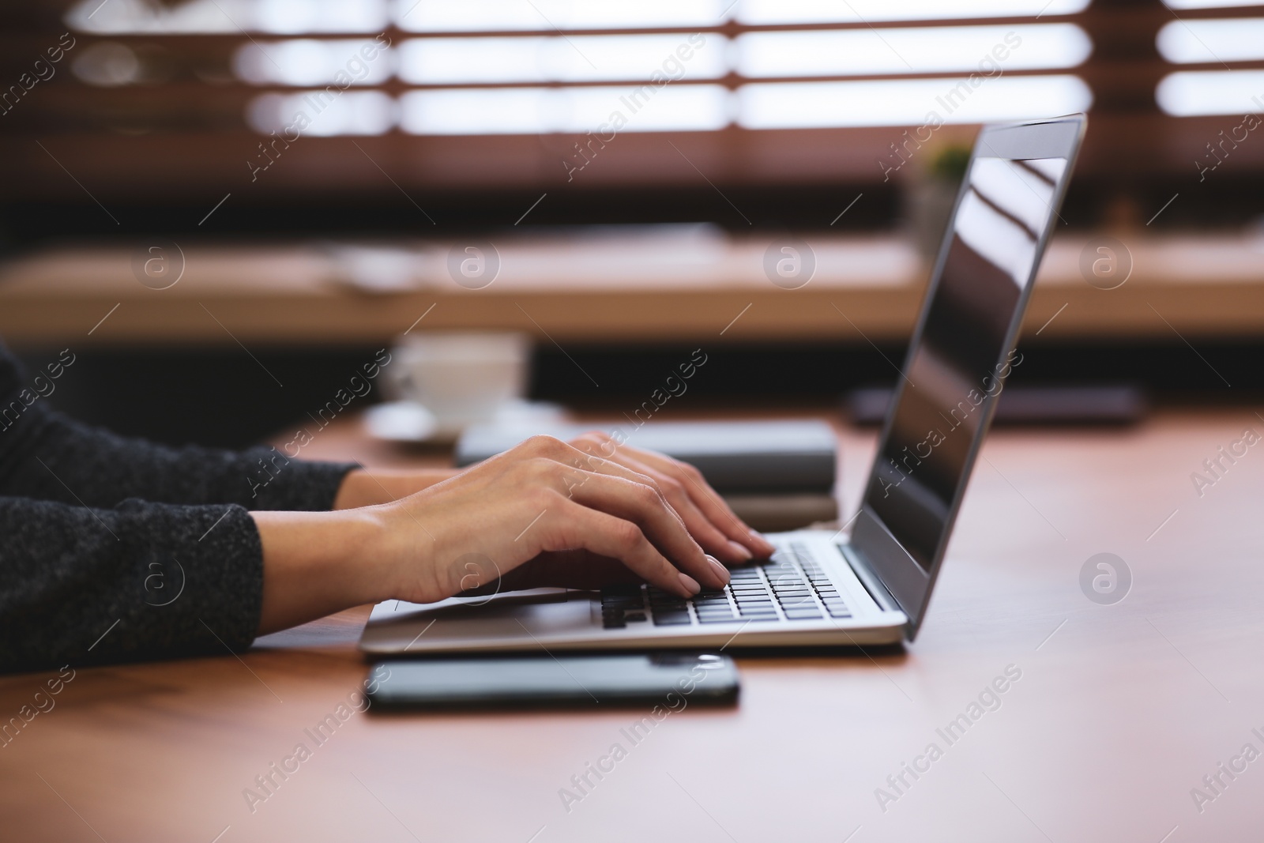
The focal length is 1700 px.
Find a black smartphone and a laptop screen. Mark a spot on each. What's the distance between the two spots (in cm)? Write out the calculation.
Black smartphone: at (555, 683), depth: about 66.5 cm
Laptop screen: at (964, 348), depth: about 76.5 cm
Offset across the image: about 22.4 cm
Depth offset = 76.5 - 66.5 = 10.0 cm
Total distance = sqrt(offset across the image^2 + depth offset^2) = sqrt(22.4^2 + 10.0^2) = 24.5 cm
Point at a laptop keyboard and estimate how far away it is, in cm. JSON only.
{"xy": [736, 600], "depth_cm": 74.2}
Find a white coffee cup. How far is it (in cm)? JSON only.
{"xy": [460, 374], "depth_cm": 113.5}
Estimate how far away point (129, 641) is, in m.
0.707
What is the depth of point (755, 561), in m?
0.808
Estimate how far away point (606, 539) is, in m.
0.725
